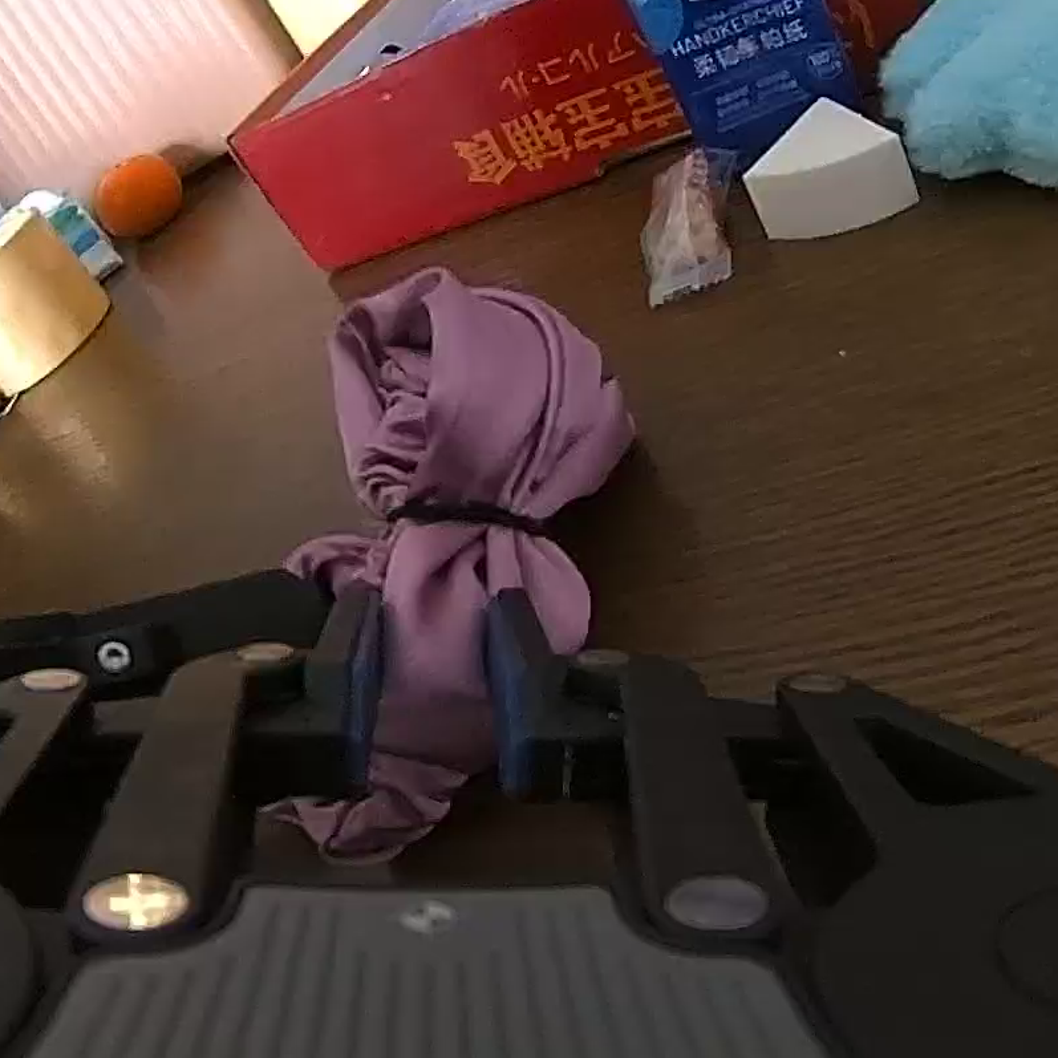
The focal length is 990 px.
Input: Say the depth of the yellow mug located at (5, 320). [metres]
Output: The z-distance from the camera to the yellow mug located at (5, 320) is 0.53 m.
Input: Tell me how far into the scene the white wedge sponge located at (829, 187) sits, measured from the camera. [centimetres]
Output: The estimated depth of the white wedge sponge located at (829, 187) from the camera is 24 cm.
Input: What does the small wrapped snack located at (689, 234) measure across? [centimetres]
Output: Measured across, the small wrapped snack located at (689, 234) comes to 2 cm.
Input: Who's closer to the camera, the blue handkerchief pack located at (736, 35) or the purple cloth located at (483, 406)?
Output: Comparing the blue handkerchief pack located at (736, 35) with the purple cloth located at (483, 406), the nearer to the camera is the purple cloth.
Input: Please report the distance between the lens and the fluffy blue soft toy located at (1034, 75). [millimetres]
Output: In camera coordinates, the fluffy blue soft toy located at (1034, 75) has a depth of 193 mm.
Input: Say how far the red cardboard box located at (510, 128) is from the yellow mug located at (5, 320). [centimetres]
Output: Between the red cardboard box located at (510, 128) and the yellow mug located at (5, 320), the distance is 33 cm.
